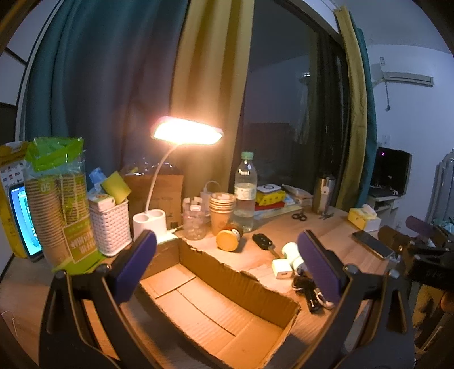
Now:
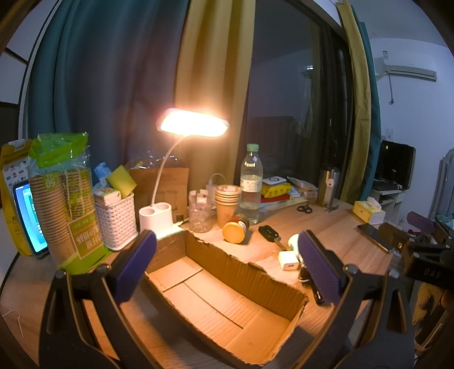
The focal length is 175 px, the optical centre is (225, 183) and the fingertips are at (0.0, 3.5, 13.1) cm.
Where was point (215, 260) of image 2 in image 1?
[208, 268]
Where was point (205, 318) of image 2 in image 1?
[197, 325]
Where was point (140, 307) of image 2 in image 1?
[133, 313]
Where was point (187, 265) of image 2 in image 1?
[180, 272]
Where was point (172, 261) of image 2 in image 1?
[166, 268]
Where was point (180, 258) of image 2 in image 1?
[173, 265]
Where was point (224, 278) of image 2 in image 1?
[217, 286]
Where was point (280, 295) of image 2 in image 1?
[272, 304]
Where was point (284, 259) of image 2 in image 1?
[278, 267]
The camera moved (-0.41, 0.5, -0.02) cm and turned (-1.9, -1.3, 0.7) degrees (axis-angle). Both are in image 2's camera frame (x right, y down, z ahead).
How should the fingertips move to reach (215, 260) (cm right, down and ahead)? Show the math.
Match in image 1: (208, 268)
Lens distortion: small
Without the rotation = (208, 268) rotated by (1.9, 1.3, -0.7) degrees = (213, 261)
Disparity in x = 213 - 215 = -2 px, too small to triangulate
Depth by eye ~ 29.1 cm
Right of the camera ~ -1.8 cm
Down from the camera ~ 13.7 cm
From the fingertips = (right, down, depth) - fingertips = (-1.8, 13.7, 29.1) - (0.0, 3.5, 13.1) = (-1.8, 10.2, 16.0) cm
Would the fingertips close on that exact spot? no
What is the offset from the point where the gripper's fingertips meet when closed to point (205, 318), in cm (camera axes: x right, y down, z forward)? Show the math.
Match in image 1: (197, 325)
Lens distortion: too large to triangulate
Depth by eye ~ 20.5 cm
Right of the camera ~ -3.0 cm
Down from the camera ~ 20.4 cm
From the fingertips = (right, down, depth) - fingertips = (-3.0, 20.4, 20.5) - (0.0, 3.5, 13.1) = (-3.0, 16.9, 7.4) cm
Would the fingertips close on that exact spot? no
